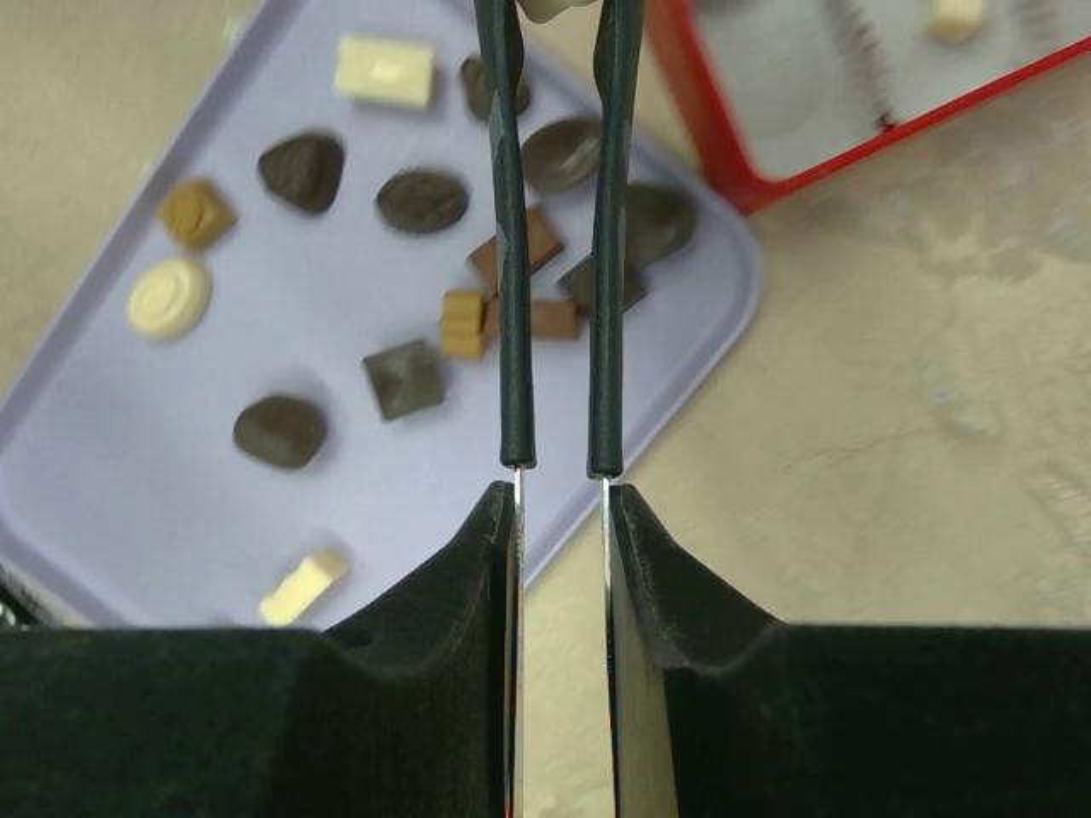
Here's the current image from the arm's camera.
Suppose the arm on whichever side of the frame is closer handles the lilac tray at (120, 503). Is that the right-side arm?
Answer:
no
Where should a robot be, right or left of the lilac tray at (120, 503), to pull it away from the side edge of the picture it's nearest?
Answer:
right
